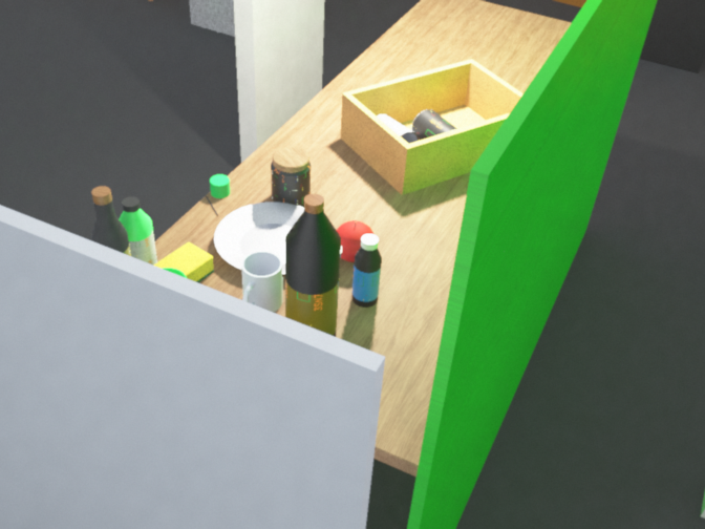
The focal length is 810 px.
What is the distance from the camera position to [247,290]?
1.398m

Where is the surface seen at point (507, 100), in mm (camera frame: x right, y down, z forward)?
(370, -393, 1922)

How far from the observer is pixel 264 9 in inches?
104.94

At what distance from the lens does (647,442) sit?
7.263 ft

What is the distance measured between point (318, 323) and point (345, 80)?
0.999 m

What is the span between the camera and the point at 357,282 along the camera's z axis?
146.0 cm

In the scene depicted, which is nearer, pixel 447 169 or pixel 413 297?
pixel 413 297

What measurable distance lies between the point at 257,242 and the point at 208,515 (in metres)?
0.688

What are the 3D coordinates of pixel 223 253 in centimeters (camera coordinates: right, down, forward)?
(-24.7, -2.1, 155.5)

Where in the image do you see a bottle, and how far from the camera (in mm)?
[313,268], 1247 mm

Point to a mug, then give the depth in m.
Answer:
(262,287), 1.419 m

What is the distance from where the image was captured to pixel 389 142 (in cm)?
173.5

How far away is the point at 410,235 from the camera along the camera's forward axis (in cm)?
165.8

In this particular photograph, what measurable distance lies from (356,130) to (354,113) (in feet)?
0.129

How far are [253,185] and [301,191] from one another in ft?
0.459

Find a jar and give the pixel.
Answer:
(291, 175)

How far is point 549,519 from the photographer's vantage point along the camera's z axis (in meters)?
2.019

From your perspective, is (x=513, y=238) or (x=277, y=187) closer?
(x=513, y=238)

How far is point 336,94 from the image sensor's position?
207.7 cm

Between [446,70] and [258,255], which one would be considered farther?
[446,70]
